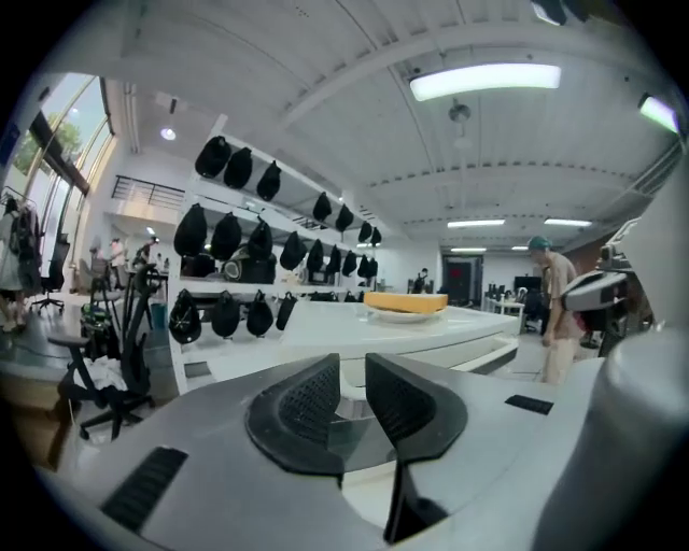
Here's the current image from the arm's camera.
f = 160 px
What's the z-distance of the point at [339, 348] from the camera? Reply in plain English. 0.14 metres, roughly.
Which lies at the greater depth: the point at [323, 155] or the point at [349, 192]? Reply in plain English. That would be the point at [349, 192].
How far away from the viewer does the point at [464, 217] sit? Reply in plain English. Close to 3.53 metres.
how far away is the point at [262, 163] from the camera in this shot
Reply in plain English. I'd say 0.90 metres.
